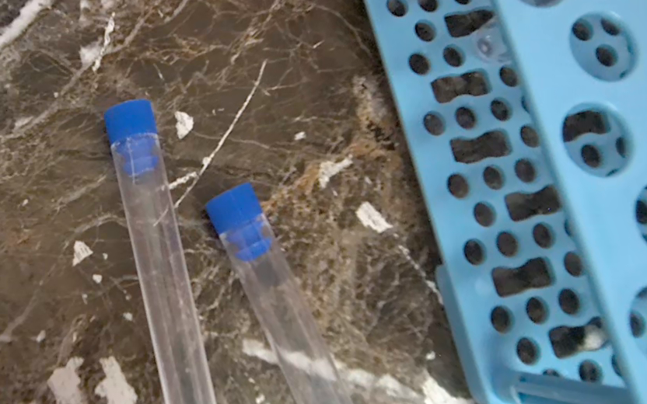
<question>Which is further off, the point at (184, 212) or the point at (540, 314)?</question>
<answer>The point at (540, 314).</answer>
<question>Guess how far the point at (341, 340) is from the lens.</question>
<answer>Roughly 17.7 centimeters.</answer>
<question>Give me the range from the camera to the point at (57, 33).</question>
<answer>Roughly 15.8 centimeters.</answer>
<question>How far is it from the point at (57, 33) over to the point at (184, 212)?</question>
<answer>Roughly 7.2 centimeters.</answer>
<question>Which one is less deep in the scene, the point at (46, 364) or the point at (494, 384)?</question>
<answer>The point at (46, 364).</answer>
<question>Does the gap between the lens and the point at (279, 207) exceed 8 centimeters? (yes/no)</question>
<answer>Yes.</answer>
